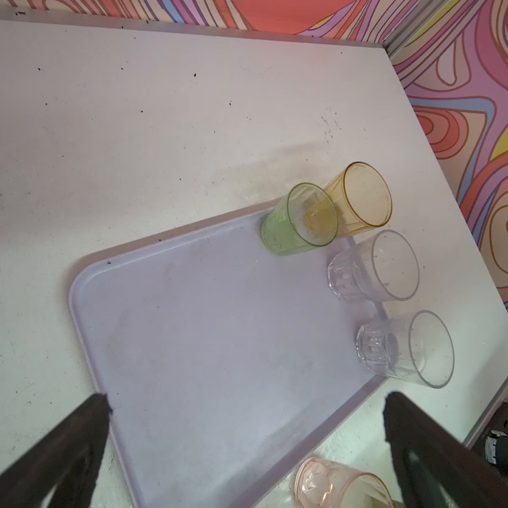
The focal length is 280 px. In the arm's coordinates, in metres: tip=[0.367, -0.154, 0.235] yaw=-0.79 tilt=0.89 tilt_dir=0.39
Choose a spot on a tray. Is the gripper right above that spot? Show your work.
Tray: pixel (216, 329)
Where the gripper would land: (148, 376)
Offset right in the image: about 0.071 m
Offset up in the image: about 0.044 m
Image right, in the arm's axes = (cos(yaw), sin(yaw)) = (cos(-0.79), sin(-0.79)) = (0.704, -0.710)
Image up, in the arm's axes = (-sin(yaw), cos(yaw)) = (0.710, 0.704)
Move = offset right * image right + offset up * image up = 0.071 * (0.704, -0.710) + 0.044 * (0.710, 0.704) = (0.081, -0.019) m
Target = tip + move = (0.367, -0.154) + (0.081, -0.019) = (0.448, -0.173) m
Distance to move = sqrt(0.081^2 + (-0.019)^2) = 0.083 m
Lined up (within 0.02 m)? 0.083 >= 0.02, so no
